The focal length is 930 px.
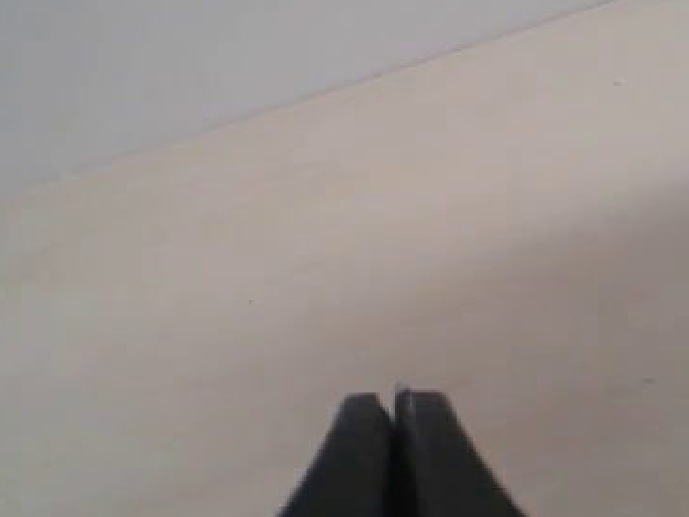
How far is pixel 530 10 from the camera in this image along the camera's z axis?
658mm

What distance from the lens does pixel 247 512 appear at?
0.385m

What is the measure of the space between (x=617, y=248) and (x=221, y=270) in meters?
0.219

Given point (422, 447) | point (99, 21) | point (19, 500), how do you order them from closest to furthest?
point (422, 447), point (19, 500), point (99, 21)

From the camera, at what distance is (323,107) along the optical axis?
2.167 feet

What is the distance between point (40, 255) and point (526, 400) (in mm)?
353

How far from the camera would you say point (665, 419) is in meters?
0.358

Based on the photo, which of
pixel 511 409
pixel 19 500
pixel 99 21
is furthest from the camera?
pixel 99 21

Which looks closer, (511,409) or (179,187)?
(511,409)

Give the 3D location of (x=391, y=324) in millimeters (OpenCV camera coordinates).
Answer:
(23, 31, 450)

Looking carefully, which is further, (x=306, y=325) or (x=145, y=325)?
(x=145, y=325)

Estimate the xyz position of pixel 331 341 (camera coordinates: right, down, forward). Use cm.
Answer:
(-0.6, 4.0, 45.4)

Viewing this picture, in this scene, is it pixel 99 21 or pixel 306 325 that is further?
pixel 99 21

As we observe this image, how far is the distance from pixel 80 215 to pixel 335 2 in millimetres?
224

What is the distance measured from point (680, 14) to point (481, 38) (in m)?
0.137

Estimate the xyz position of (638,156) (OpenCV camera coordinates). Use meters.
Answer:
(0.160, -0.055, 0.500)

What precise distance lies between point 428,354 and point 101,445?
157mm

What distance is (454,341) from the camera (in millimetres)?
428

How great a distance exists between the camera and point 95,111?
0.657 meters

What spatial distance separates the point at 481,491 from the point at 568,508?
0.267 meters

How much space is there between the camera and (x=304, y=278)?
50.1 cm

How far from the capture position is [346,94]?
26.23 inches

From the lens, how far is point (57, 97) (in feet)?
2.122
